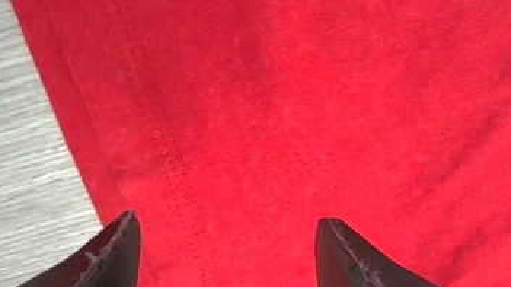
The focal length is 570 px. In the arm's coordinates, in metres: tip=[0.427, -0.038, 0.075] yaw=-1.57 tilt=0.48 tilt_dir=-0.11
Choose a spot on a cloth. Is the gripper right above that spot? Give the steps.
Cloth: at (258, 92)
Going straight down, the gripper lands at: (223, 141)
Gap right in the image ~ 0.012 m
Gap up in the image ~ 0.018 m
Image right, in the arm's axes = (cos(yaw), sin(yaw)) = (cos(-1.57), sin(-1.57)) = (0.001, -1.000)
Image up, in the arm's axes = (-sin(yaw), cos(yaw)) = (1.000, 0.001)
Move = gap right * image right + gap up * image up = 0.012 * (0.001, -1.000) + 0.018 * (1.000, 0.001) = (0.018, -0.012) m
Goal = tip + move = (0.427, -0.038) + (0.018, -0.012) = (0.445, -0.050) m
Distance to move = sqrt(0.018**2 + (-0.012)**2) = 0.022 m
Lined up (within 0.02 m)? 0.022 >= 0.02, so no
